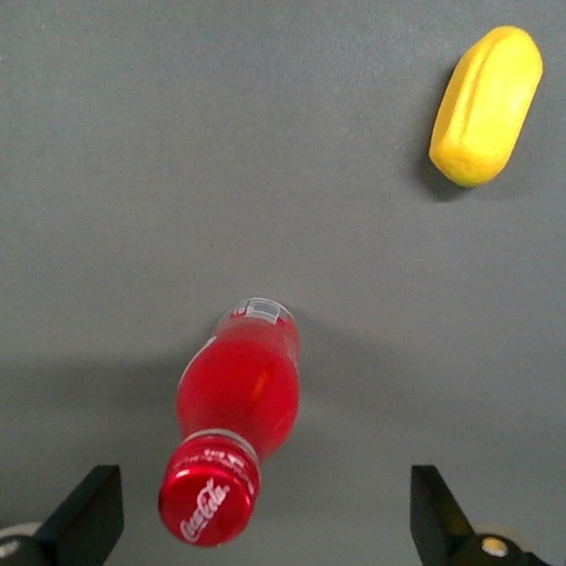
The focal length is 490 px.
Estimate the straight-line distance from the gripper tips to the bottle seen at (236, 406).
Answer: approximately 1.0 inches
